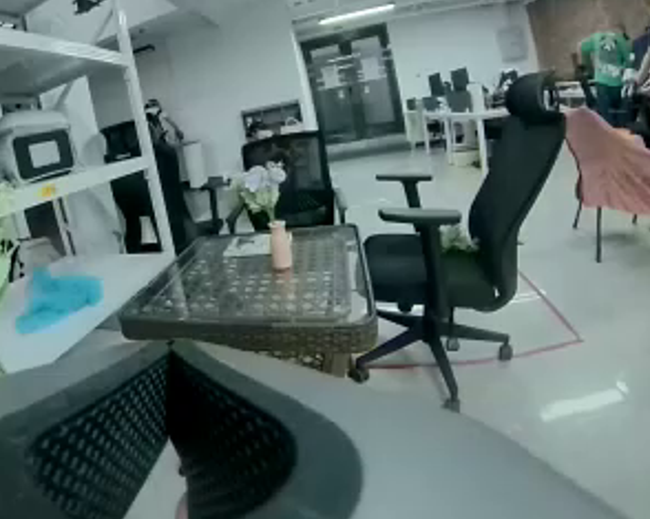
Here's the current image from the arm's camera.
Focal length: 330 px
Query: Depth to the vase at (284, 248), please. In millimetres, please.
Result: 985 millimetres
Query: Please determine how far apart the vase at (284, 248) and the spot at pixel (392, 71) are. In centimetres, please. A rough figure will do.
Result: 495 centimetres
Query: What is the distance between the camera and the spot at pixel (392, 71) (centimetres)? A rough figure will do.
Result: 490 centimetres
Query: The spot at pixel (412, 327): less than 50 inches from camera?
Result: no
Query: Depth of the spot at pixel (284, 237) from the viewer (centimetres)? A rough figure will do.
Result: 98 centimetres
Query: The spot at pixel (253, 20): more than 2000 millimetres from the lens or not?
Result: yes
